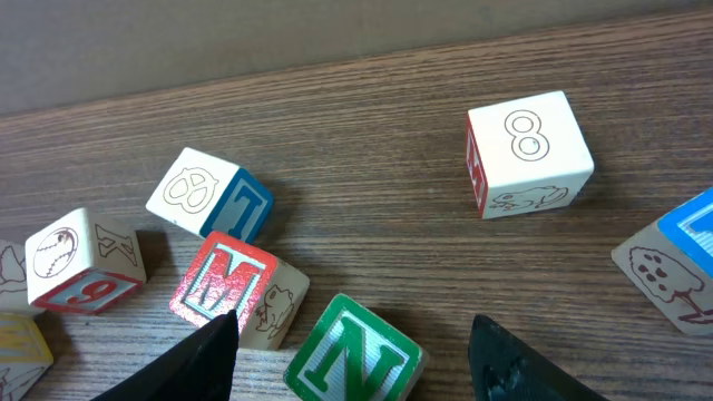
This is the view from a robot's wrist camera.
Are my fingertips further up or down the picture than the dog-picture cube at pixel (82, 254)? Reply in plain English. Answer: In the picture, the fingertips appear further down.
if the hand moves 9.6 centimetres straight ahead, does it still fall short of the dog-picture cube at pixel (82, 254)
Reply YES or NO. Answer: NO
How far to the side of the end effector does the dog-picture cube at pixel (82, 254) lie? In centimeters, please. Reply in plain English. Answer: About 10.3 centimetres to the left.
